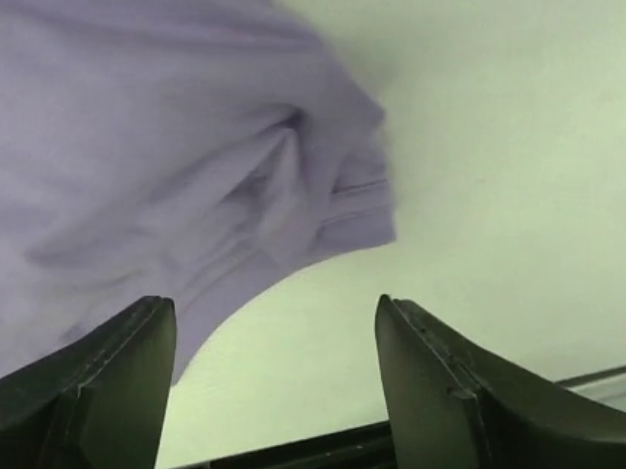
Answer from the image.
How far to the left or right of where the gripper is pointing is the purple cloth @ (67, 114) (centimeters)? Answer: left 7.8 cm
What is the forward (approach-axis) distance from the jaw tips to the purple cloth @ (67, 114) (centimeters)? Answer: 9.9 cm
